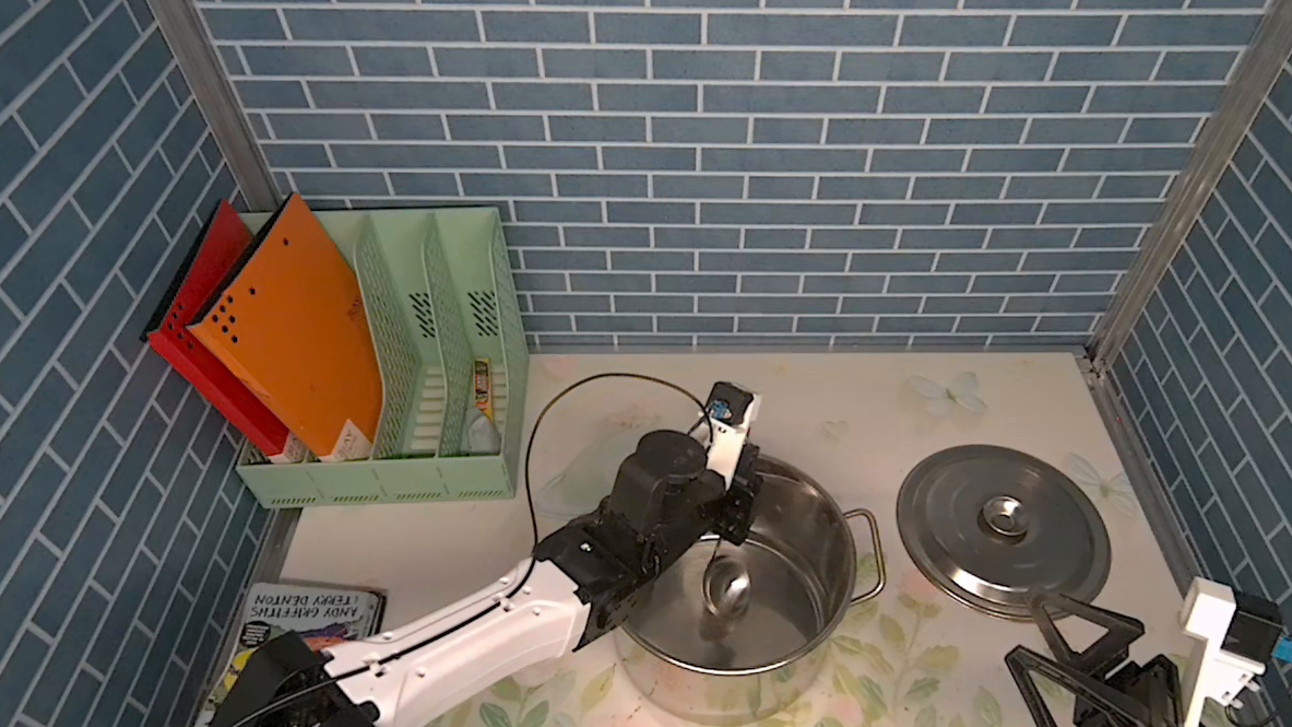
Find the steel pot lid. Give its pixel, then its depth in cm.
(1003, 532), 100.8 cm
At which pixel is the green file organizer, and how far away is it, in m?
(445, 305), 1.114 m
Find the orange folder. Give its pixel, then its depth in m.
(295, 321), 1.026 m
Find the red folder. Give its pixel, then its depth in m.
(169, 333), 0.840 m
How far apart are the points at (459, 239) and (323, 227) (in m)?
0.169
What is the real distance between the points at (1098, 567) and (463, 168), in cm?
94.5
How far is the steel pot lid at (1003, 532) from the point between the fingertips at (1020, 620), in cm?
48.3
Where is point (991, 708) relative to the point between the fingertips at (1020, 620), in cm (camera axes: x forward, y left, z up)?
33.3, -10.4, -18.1
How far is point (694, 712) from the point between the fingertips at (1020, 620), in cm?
42.7
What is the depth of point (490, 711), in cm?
87.9
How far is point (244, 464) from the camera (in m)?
0.995
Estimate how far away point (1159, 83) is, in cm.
94.8
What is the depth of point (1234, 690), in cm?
50.1
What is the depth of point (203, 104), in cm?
92.7
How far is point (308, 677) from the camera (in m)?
0.459
